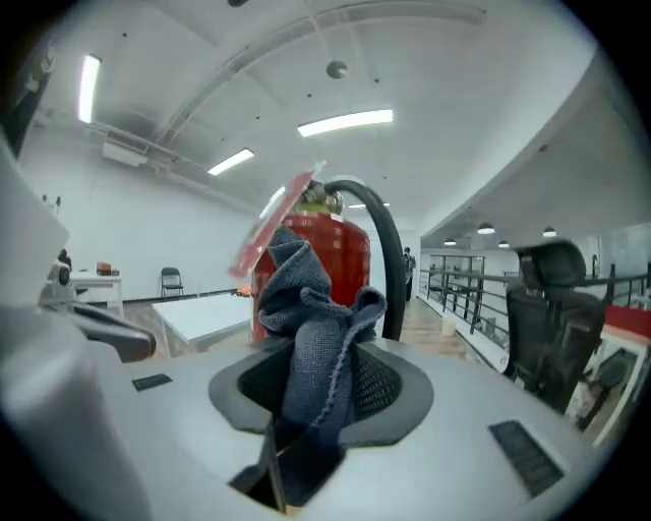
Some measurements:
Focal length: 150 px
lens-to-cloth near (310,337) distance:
0.3 ft
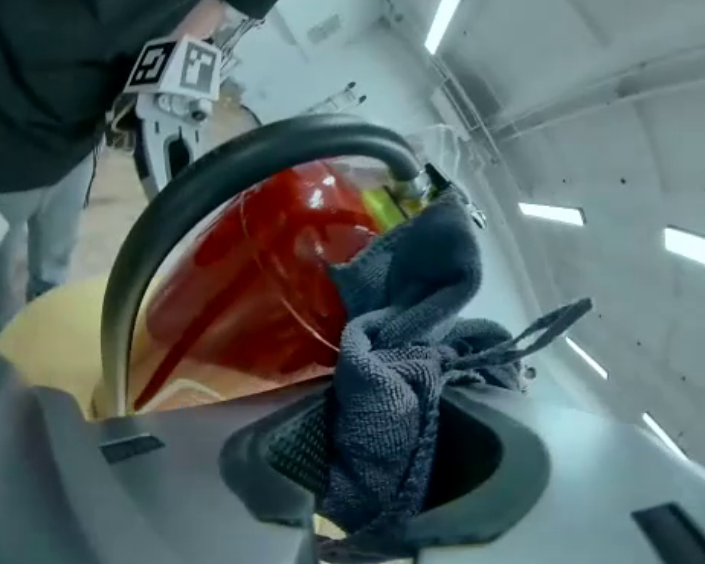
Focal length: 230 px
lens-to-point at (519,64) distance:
5.3 ft
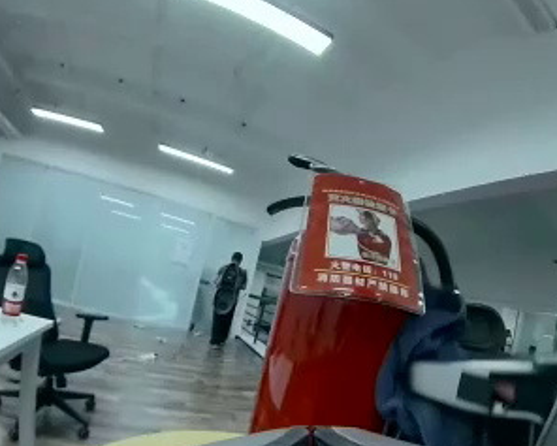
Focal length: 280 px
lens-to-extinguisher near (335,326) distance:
0.7 ft
